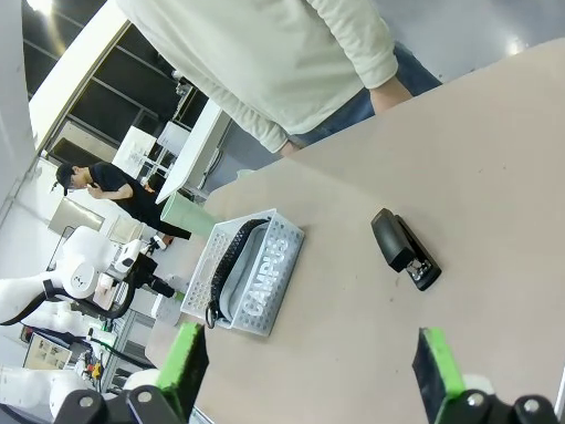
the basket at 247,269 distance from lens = 68.5 cm
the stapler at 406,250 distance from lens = 40.6 cm
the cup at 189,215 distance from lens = 104.6 cm
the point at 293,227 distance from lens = 68.5 cm
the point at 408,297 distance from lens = 43.5 cm
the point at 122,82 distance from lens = 595.8 cm
